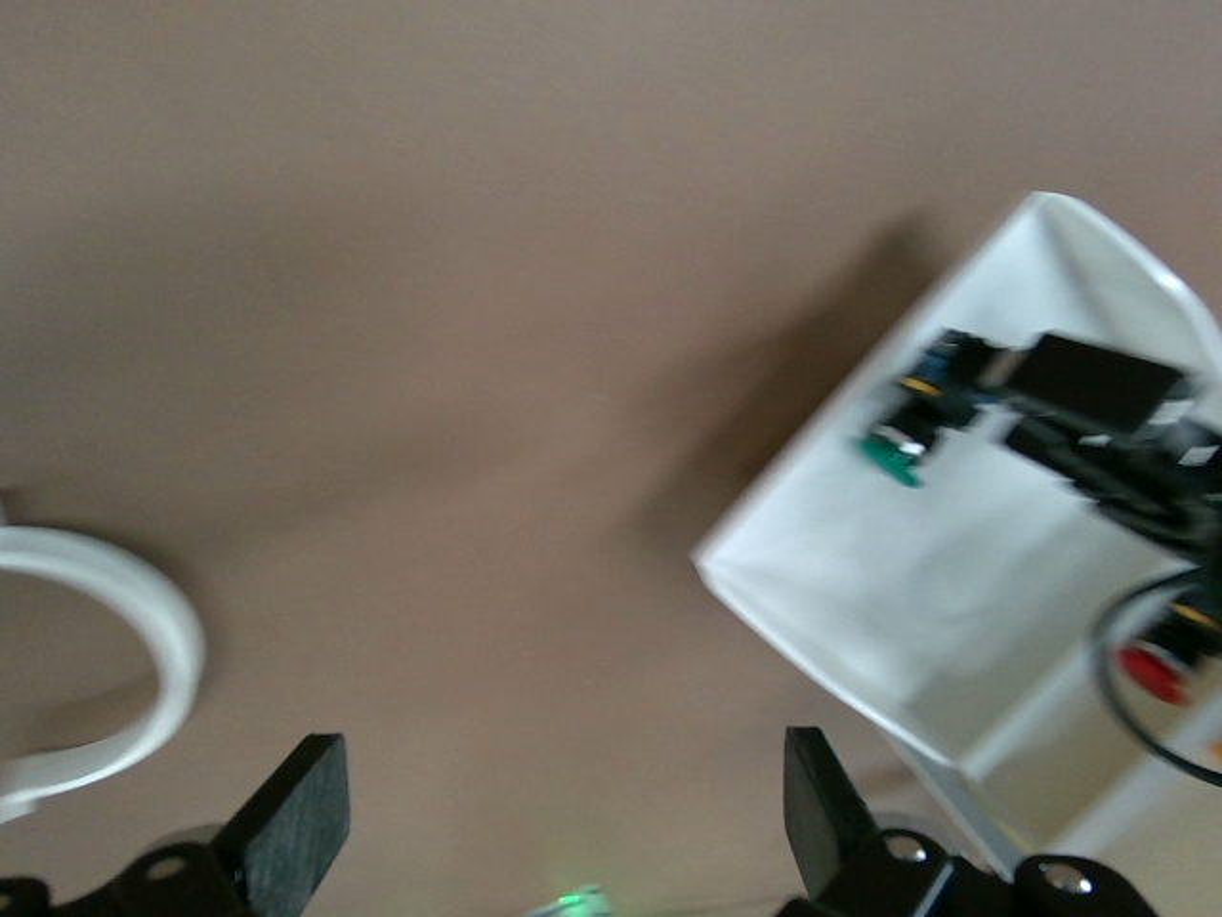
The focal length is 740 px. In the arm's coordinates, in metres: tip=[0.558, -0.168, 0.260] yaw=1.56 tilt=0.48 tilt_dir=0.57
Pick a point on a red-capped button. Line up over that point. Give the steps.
Red-capped button: pixel (1142, 667)
Going straight down, the gripper lands at: (457, 360)
Error right in the picture ≈ 0.339 m
Error up in the picture ≈ -0.159 m
Picture right, in the arm's axes = (cos(yaw), sin(yaw)) = (cos(1.56), sin(1.56)) = (0.011, 1.000)
Picture up, in the arm's axes = (-sin(yaw), cos(yaw)) = (-1.000, 0.011)
Move = error right × picture right + error up × picture up = 0.339 × (0.011, 1.000) + (-0.159) × (-1.000, 0.011) = (0.163, 0.337) m
Target = tip + move = (0.558, -0.168) + (0.163, 0.337) = (0.721, 0.169) m
Length of the move = √(0.163² + 0.337²) = 0.374 m
Lined up before moving (within 0.02 m)? 0.374 ≥ 0.02, so no
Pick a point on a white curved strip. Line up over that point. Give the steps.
White curved strip: pixel (86, 564)
Going straight down, the gripper lands at: (457, 360)
Error right in the picture ≈ -0.194 m
Error up in the picture ≈ -0.078 m
Picture right, in the arm's axes = (cos(yaw), sin(yaw)) = (cos(1.56), sin(1.56)) = (0.011, 1.000)
Picture up, in the arm's axes = (-sin(yaw), cos(yaw)) = (-1.000, 0.011)
Move = error right × picture right + error up × picture up = -0.194 × (0.011, 1.000) + (-0.078) × (-1.000, 0.011) = (0.076, -0.195) m
Target = tip + move = (0.558, -0.168) + (0.076, -0.195) = (0.634, -0.363) m
Length of the move = √(0.076² + (-0.195)²) = 0.209 m
Lined up before moving (within 0.02 m)? 0.209 ≥ 0.02, so no
